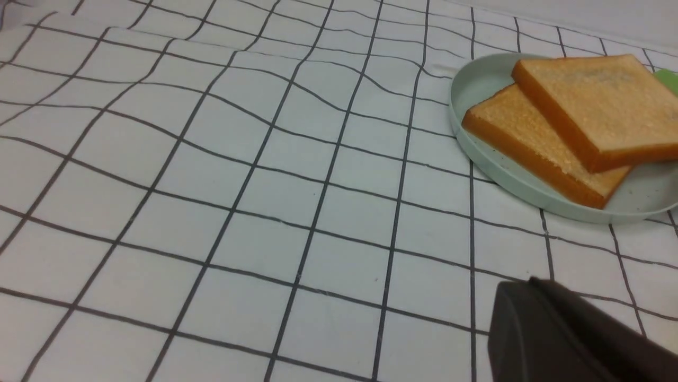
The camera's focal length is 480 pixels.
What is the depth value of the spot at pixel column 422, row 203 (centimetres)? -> 30.8
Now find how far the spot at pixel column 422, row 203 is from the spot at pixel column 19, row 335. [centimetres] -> 22.4
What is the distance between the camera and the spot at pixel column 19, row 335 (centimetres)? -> 21.0
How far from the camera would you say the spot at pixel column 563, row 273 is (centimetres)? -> 28.8
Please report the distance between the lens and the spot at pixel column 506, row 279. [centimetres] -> 27.8
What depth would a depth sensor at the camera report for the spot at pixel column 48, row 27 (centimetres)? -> 36.5
